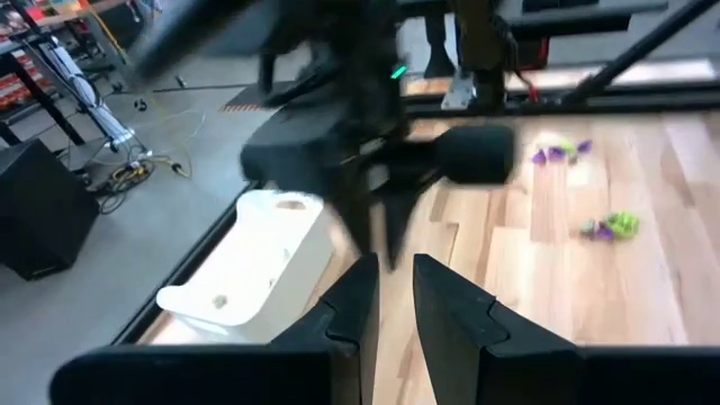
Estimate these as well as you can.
Question: Depth of the spot at (473, 212) from the viewer?
A. 284 mm
B. 161 mm
C. 500 mm
Answer: C

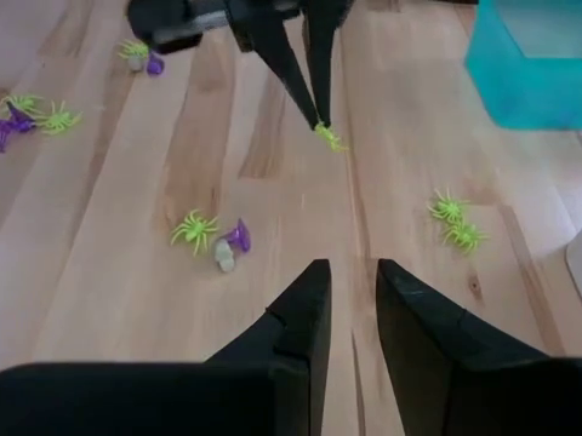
Question: Depth of the spot at (95, 142) from the viewer?
A. 202 mm
B. 133 mm
C. 88 mm
D. 307 mm
Answer: D

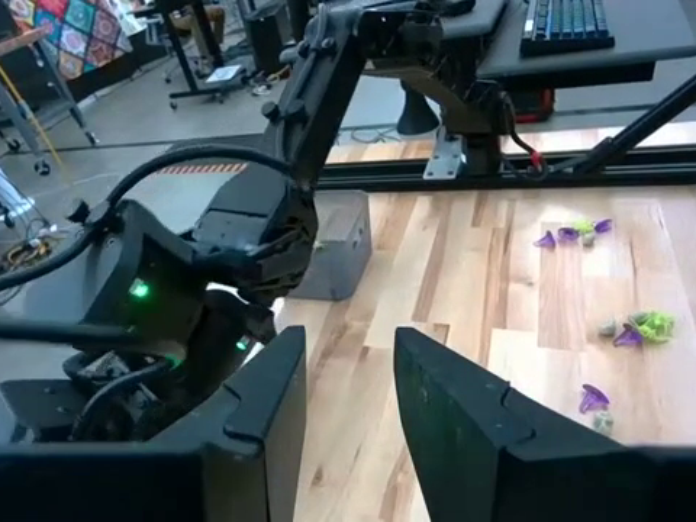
Question: Depth of the spot at (55, 224) from the viewer?
A. 2933 mm
B. 5403 mm
Answer: A

